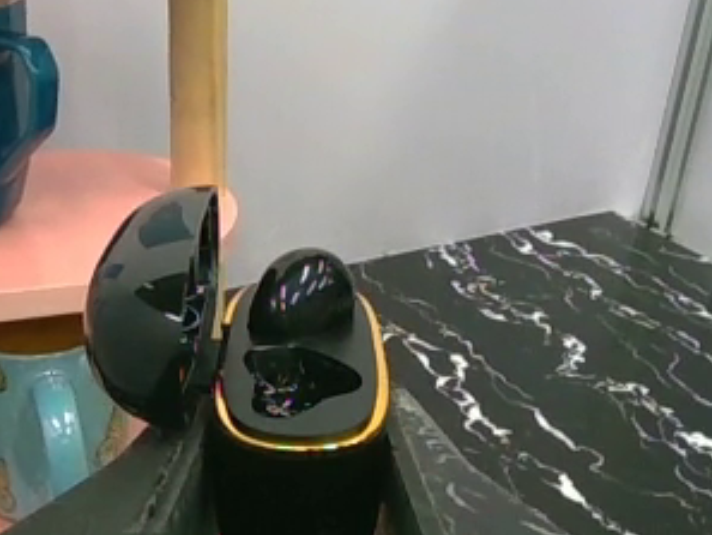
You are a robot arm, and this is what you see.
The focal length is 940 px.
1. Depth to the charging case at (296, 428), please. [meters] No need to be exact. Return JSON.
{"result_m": 0.11}
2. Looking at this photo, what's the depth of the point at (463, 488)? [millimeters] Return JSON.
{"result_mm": 100}
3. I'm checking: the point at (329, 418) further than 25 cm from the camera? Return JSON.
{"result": false}
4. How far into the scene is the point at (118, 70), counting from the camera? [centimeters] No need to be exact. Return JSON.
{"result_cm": 70}
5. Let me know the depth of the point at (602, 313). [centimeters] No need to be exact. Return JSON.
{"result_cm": 84}
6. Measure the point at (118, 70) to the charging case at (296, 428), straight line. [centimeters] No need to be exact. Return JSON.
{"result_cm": 63}
